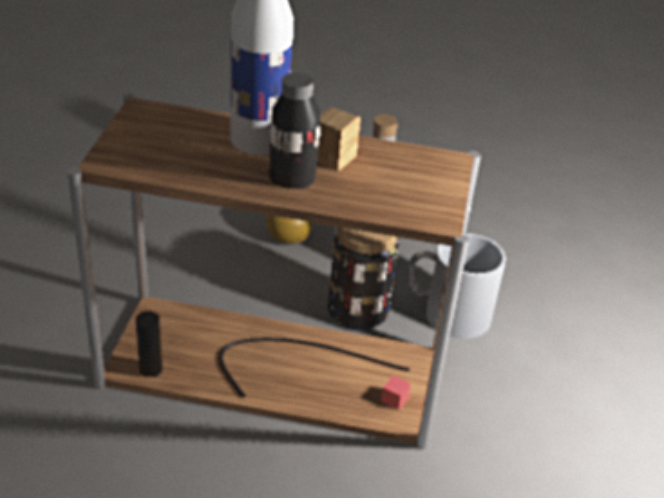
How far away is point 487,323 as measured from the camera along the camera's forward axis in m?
1.29

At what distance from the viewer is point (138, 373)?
1.18m

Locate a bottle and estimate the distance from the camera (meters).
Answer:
[259, 38], 0.964 meters

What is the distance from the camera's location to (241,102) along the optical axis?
1.01 metres

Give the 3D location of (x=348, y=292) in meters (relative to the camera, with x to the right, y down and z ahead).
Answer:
(0.021, 0.055, 1.247)

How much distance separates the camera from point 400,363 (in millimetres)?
1224

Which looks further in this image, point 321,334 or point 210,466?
point 321,334

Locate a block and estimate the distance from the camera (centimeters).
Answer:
[337,138], 100.7 centimeters

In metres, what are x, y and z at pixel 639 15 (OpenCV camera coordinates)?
(0.679, -0.514, 2.183)

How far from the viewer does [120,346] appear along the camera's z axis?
121.3 centimetres

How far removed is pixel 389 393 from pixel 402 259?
0.31 metres

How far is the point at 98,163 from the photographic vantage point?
1.01 meters

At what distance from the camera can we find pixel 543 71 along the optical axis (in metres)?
1.93

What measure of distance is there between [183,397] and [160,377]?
4.0cm

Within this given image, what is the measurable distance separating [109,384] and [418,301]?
0.43 m

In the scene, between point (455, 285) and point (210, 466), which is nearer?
point (455, 285)

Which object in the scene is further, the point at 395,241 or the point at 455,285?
the point at 395,241

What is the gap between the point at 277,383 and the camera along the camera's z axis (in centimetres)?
118.1

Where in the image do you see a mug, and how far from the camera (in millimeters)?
(473, 287), 1234 millimeters

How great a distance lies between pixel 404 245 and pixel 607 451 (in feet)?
1.46
